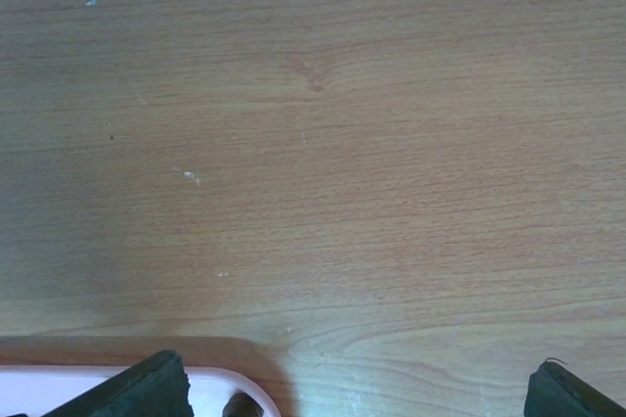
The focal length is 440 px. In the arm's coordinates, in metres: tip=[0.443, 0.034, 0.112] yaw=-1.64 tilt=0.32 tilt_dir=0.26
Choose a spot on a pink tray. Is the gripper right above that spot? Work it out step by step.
Pink tray: pixel (32, 390)
Going straight down, the gripper lands at: (385, 270)
Error right in the picture ≈ -0.179 m
Error up in the picture ≈ -0.069 m
Picture right, in the arm's axes = (cos(yaw), sin(yaw)) = (cos(-1.64), sin(-1.64)) = (-0.069, -0.998)
Picture up, in the arm's axes = (-sin(yaw), cos(yaw)) = (0.998, -0.069)
Move = error right × picture right + error up × picture up = -0.179 × (-0.069, -0.998) + (-0.069) × (0.998, -0.069) = (-0.057, 0.183) m
Goal = tip + move = (0.443, 0.034) + (-0.057, 0.183) = (0.386, 0.217) m
Distance to move = √((-0.057)² + 0.183²) = 0.192 m
Lined up (within 0.02 m)? 0.192 ≥ 0.02, so no
